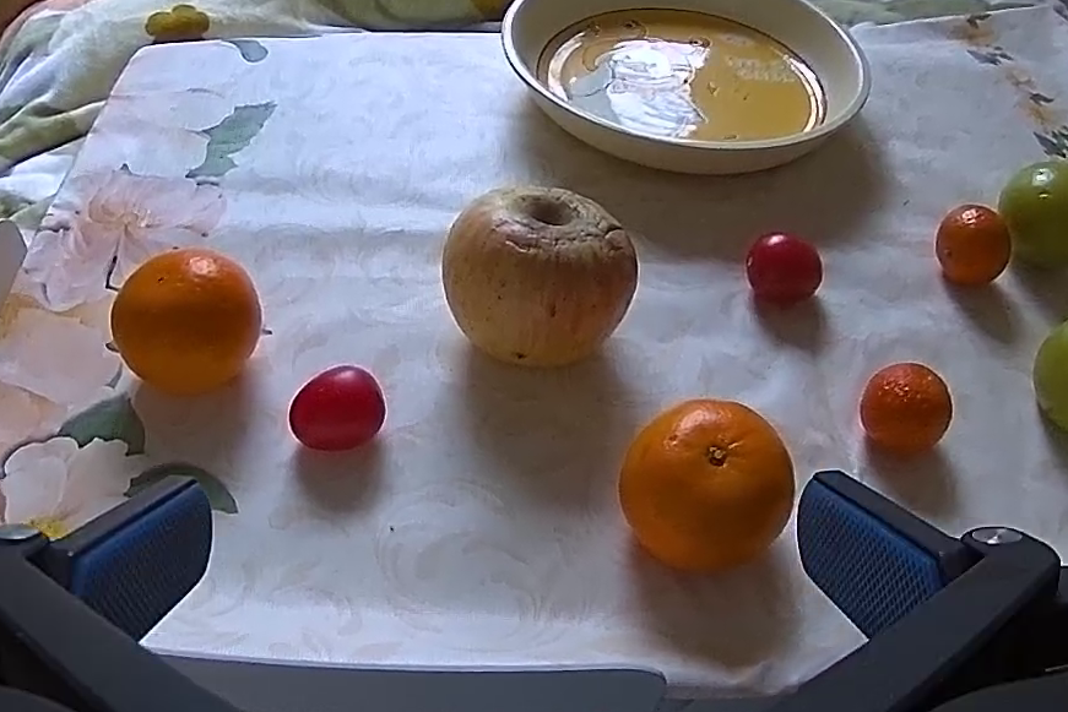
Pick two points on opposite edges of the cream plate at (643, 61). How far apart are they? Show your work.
Actual size ≈ 19.2 cm
Opposite edges: (504, 44), (868, 90)
Size in the image = √((868 − 504)² + (90 − 44)²) = 367 px
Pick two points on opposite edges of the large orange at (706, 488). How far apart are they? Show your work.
Actual size ≈ 5.4 cm
Opposite edges: (706, 400), (706, 570)
Size in the image = 570 − 400 = 170 px
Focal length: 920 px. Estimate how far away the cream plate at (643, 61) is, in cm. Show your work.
Depth = focal length × actual size ÷ size in the image = 920 × 19.2 ÷ 367 = 48.1 cm
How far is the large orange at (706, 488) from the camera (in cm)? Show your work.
Depth = focal length × actual size ÷ size in the image = 920 × 5.4 ÷ 170 = 29.2 cm
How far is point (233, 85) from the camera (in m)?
0.492
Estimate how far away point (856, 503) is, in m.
0.120
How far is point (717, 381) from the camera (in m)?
0.345
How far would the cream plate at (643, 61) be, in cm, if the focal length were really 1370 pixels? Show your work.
Depth = focal length × actual size ÷ size in the image = 1370 × 19.2 ÷ 367 = 71.7 cm
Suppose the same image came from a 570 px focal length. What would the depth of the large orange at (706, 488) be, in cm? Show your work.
Depth = focal length × actual size ÷ size in the image = 570 × 5.4 ÷ 170 = 18.1 cm
